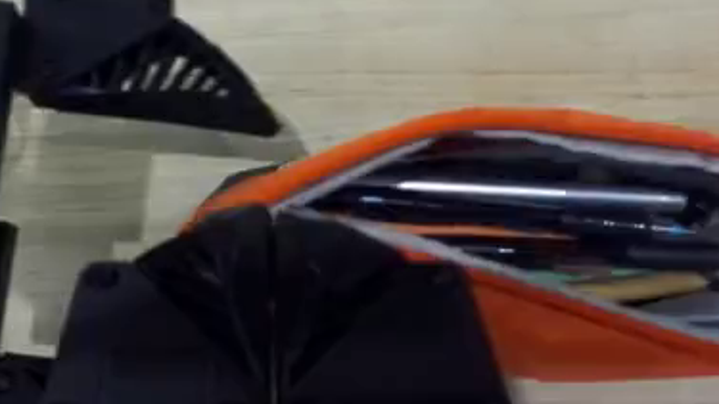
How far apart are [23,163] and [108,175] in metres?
0.047

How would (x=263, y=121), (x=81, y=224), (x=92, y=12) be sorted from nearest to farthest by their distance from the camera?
(x=92, y=12) < (x=263, y=121) < (x=81, y=224)

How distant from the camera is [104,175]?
34.6cm

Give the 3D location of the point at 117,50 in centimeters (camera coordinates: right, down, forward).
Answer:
(-8.4, -5.3, 23.4)

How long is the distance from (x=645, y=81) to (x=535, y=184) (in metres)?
0.114

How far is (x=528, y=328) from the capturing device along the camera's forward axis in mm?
250

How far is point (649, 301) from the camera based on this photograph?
0.953 feet

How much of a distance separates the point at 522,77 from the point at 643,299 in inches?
4.79

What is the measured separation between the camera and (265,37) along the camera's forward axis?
36.2 cm

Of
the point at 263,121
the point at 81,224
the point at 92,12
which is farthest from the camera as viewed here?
the point at 81,224

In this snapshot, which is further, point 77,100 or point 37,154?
point 37,154

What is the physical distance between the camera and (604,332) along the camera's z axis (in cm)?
24.9

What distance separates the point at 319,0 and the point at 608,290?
198 millimetres

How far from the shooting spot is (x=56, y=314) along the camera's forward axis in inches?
13.04

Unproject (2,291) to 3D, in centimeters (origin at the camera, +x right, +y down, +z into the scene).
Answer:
(-12.6, 3.2, 23.6)

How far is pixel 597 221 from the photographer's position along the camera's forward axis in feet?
0.939

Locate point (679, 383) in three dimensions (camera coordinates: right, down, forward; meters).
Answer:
(0.134, 0.077, 0.322)

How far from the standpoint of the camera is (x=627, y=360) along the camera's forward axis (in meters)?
0.256

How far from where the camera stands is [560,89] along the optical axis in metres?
0.353

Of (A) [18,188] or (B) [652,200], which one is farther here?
(A) [18,188]

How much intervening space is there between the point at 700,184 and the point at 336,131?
0.515 feet

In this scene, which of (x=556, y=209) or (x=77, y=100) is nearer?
(x=77, y=100)

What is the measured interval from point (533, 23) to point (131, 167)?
21.5cm
